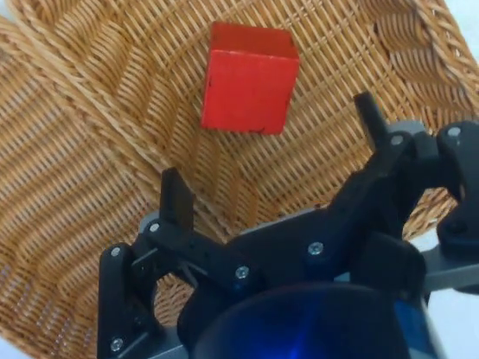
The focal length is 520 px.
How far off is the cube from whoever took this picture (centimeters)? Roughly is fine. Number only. 30
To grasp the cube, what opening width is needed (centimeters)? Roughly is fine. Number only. 5
